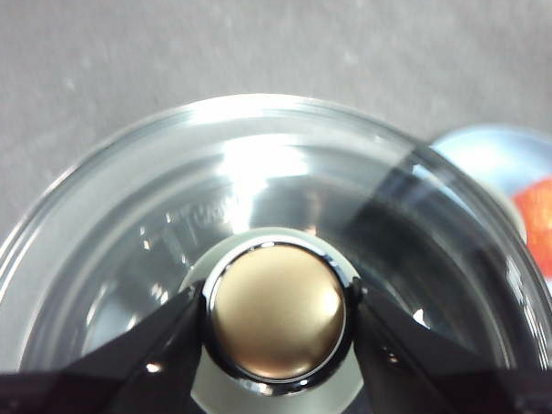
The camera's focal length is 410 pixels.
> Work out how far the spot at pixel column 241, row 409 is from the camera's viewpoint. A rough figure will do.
Around 123 mm.
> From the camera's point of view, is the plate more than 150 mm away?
Yes.
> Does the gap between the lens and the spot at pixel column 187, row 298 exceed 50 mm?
Yes.
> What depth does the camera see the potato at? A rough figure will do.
I can't find the potato in this picture.
